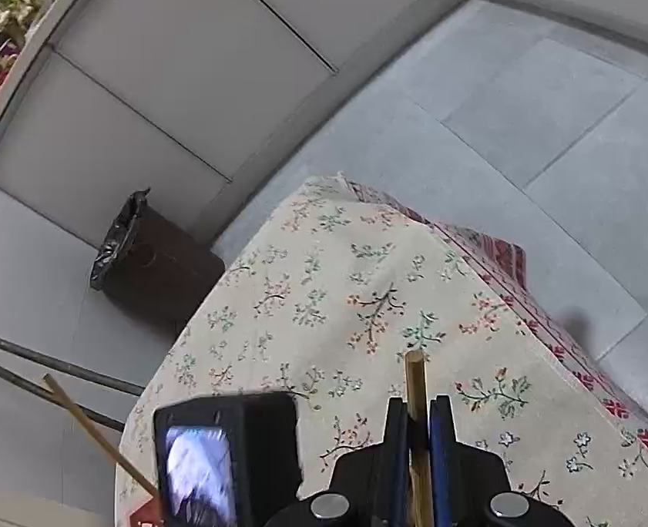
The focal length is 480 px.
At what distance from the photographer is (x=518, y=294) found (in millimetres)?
322

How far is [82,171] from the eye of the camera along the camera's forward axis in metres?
1.15

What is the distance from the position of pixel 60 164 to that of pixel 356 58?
2.746ft

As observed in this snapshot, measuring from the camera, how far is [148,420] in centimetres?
58.7

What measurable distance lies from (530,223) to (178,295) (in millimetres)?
865

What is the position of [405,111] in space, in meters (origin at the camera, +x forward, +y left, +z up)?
(1.036, -0.176, 0.350)

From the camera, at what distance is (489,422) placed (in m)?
0.27

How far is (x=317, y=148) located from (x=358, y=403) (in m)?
0.97

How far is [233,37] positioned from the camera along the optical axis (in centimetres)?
106.5

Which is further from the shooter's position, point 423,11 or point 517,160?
point 423,11

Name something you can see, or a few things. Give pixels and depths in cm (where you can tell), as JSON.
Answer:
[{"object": "black liner", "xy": [150, 266], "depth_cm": 110.2}, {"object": "mop handle", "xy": [7, 342]}]

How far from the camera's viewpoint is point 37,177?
3.666ft

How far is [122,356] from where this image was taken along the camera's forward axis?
42.94 inches

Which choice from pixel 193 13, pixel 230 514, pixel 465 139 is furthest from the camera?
pixel 193 13

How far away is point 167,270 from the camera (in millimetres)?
1132

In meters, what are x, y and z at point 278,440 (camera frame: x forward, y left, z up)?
(0.179, 0.020, -0.069)

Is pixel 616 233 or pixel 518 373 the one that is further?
pixel 616 233

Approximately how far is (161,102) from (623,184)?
1.04m
